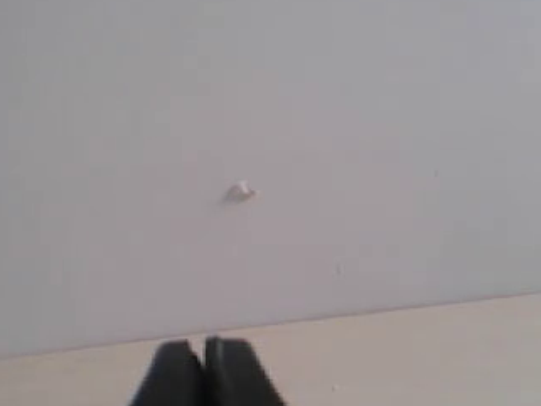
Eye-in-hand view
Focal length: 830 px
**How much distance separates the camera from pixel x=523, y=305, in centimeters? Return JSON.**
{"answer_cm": 76.5}

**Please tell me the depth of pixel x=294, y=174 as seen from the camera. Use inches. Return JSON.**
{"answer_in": 26.6}

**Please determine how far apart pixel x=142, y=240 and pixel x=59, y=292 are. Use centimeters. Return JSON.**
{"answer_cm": 8.1}

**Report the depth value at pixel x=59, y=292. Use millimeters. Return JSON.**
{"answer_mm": 670}

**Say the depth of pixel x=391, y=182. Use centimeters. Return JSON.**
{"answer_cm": 70.1}

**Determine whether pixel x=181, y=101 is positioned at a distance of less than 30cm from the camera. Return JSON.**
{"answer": false}

